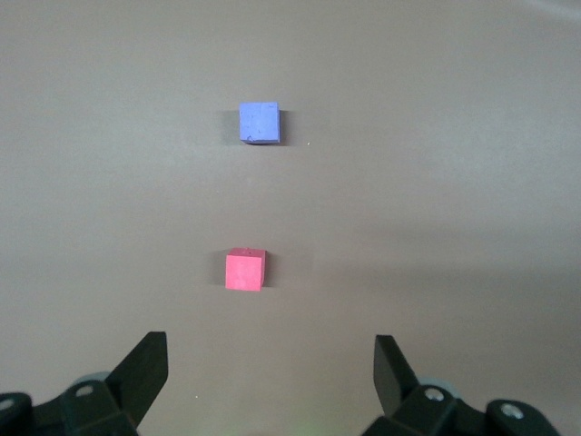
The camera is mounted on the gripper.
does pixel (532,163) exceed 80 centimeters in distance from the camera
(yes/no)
No
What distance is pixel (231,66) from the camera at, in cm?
60.8 centimeters
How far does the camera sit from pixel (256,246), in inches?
25.5 inches
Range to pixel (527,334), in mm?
660 millimeters
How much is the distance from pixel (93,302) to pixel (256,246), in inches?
13.1 inches
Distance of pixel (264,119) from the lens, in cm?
56.2 centimeters
